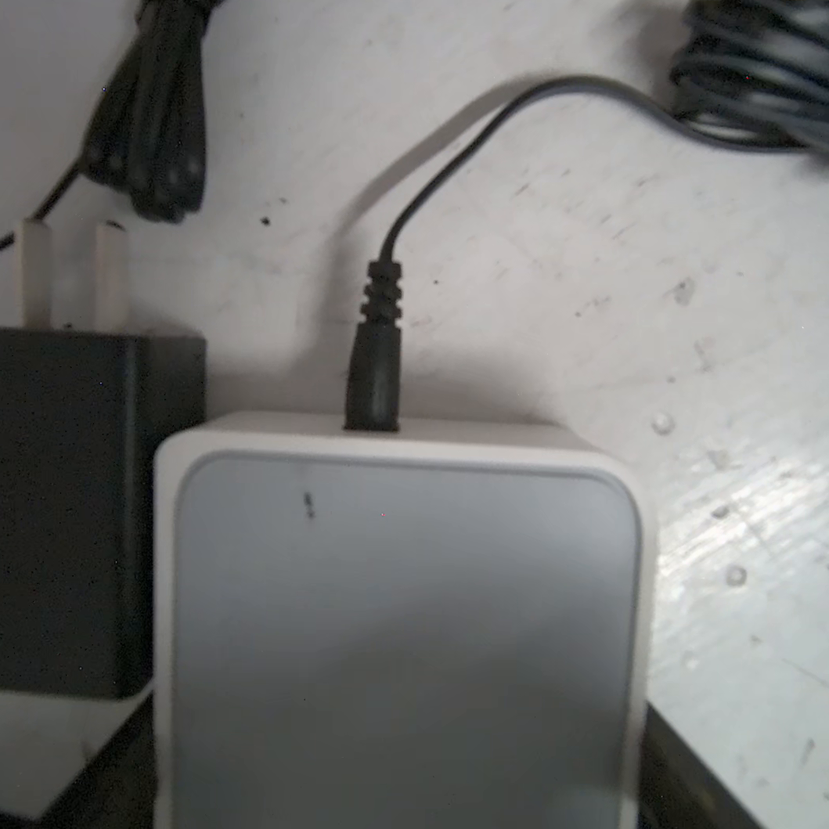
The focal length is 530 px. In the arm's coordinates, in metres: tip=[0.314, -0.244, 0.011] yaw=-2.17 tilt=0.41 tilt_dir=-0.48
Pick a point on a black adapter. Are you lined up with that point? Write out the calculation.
Black adapter: pixel (12, 602)
Spot straight below the gripper: (383, 695)
Offset right in the image ≈ -0.051 m
Offset up in the image ≈ 0.025 m
Image right, in the arm's axes = (cos(yaw), sin(yaw)) = (cos(-2.17), sin(-2.17)) = (-0.564, -0.826)
Image up, in the arm's axes = (-sin(yaw), cos(yaw)) = (0.826, -0.564)
Move = offset right × image right + offset up × image up = -0.051 × (-0.564, -0.826) + 0.025 × (0.826, -0.564) = (0.049, 0.028) m
Goal = tip + move = (0.314, -0.244) + (0.049, 0.028) = (0.363, -0.216) m
Distance to move = √(0.049² + 0.028²) = 0.056 m
Lined up (within 0.02 m)? 0.056 ≥ 0.02, so no
